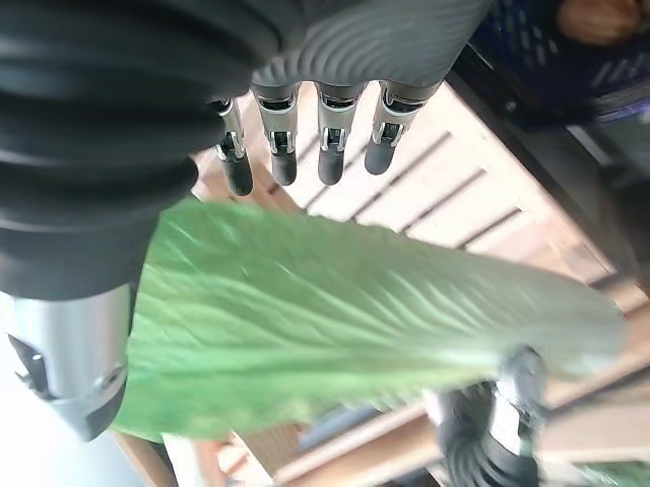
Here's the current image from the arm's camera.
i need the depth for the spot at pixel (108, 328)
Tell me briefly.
About 2.5 inches.
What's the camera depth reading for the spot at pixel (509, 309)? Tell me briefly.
Maybe 7.0 inches.
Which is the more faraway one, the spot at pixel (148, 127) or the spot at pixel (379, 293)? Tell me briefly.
The spot at pixel (379, 293), by depth.
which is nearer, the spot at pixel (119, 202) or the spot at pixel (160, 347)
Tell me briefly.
The spot at pixel (119, 202).
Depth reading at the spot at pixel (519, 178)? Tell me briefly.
The depth is 14.2 inches.
